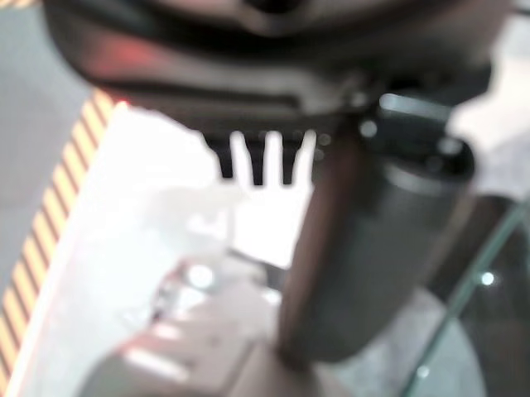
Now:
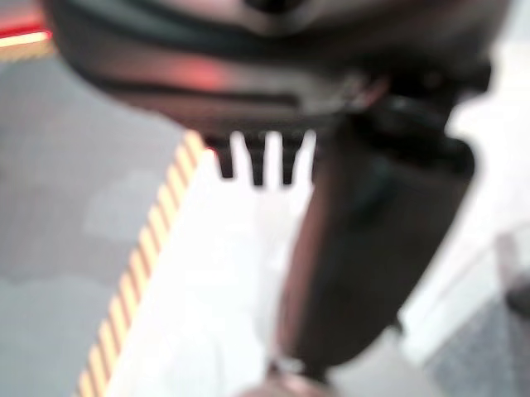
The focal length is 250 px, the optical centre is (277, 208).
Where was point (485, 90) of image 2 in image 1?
on the gripper
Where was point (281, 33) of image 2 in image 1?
on the gripper
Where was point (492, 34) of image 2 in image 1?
on the gripper
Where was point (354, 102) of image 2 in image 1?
on the gripper
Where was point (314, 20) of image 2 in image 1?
on the gripper
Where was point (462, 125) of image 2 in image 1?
hidden
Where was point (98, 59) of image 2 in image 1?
on the gripper
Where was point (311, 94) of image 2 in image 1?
on the gripper
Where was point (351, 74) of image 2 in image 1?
on the gripper
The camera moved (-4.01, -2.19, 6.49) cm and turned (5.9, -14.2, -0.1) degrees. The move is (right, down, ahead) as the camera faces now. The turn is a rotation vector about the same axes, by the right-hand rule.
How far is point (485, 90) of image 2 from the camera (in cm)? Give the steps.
Match in image 1: it moves with the camera, so can't triangulate
Depth by eye: about 5.2 cm
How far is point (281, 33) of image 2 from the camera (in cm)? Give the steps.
Match in image 1: it moves with the camera, so can't triangulate
Depth by eye: about 4.2 cm
